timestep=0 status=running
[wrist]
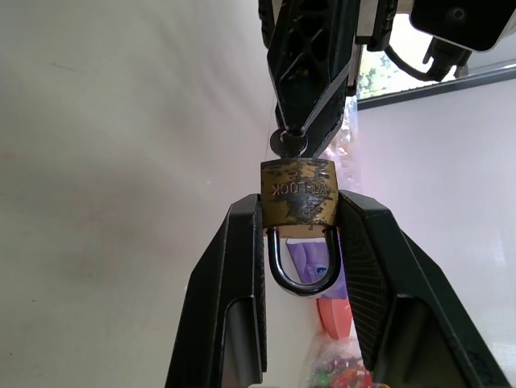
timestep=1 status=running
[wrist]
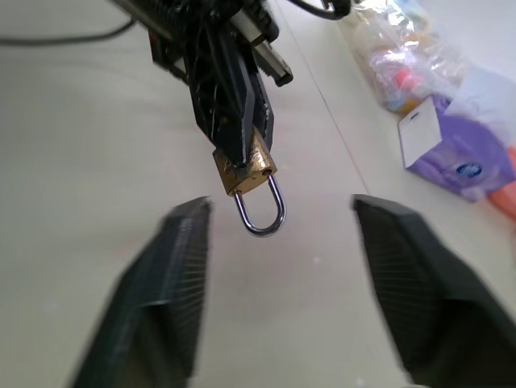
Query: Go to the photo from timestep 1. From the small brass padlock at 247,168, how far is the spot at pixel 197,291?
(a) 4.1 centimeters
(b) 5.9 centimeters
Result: (b)
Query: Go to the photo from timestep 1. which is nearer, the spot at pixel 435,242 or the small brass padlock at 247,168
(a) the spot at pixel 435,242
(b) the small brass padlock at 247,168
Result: (a)
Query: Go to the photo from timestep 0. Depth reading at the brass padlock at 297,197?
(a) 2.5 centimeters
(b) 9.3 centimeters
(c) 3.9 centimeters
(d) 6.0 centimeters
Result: (b)
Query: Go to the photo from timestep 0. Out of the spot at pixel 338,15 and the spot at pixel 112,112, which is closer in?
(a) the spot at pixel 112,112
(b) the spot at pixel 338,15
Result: (b)
